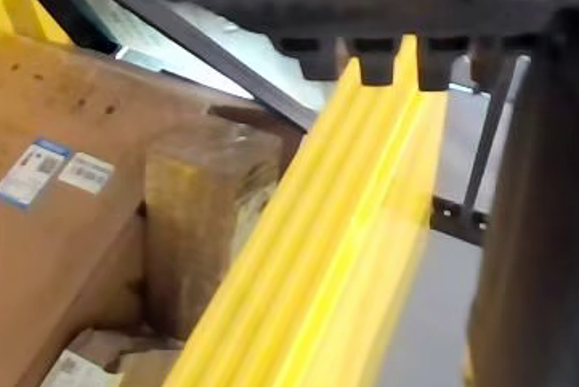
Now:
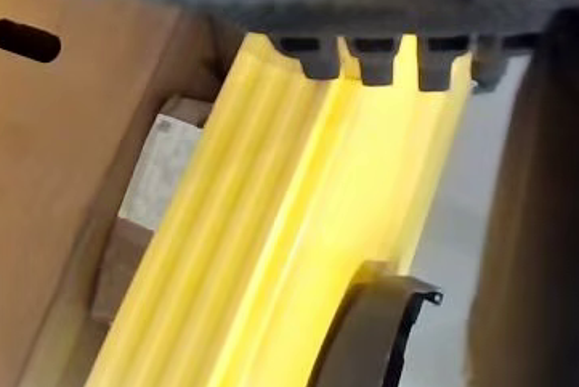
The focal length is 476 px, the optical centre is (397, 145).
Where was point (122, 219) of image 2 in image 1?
out of view
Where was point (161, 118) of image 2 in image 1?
[66, 355]
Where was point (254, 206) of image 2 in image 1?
out of view
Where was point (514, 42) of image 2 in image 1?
on the gripper
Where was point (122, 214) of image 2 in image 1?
out of view
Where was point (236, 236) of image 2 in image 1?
out of view
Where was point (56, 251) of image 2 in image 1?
out of view
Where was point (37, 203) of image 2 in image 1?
out of view
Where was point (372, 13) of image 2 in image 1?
on the gripper
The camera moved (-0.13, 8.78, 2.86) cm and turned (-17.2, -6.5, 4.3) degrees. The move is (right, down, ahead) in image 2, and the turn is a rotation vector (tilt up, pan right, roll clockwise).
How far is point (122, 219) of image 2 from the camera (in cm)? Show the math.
In image 1: out of view, so can't triangulate
Estimated depth: about 44.0 cm
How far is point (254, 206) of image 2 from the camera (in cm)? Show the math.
In image 1: out of view, so can't triangulate
Estimated depth: about 17.8 cm
